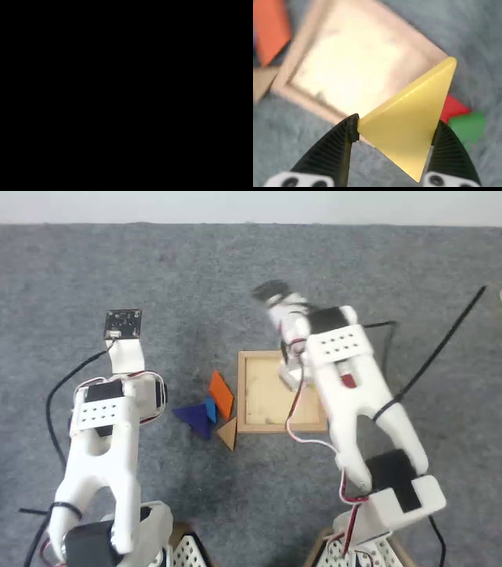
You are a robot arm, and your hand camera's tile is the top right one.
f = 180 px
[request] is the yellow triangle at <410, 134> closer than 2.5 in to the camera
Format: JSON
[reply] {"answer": false}
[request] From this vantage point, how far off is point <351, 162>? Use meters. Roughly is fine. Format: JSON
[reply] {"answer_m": 0.22}
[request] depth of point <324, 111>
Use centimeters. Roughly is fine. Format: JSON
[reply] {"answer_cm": 18}
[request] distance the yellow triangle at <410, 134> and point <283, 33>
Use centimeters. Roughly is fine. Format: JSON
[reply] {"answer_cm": 14}
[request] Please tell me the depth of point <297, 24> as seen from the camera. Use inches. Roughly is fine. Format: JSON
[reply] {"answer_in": 7}
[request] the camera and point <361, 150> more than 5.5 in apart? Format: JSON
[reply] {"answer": true}
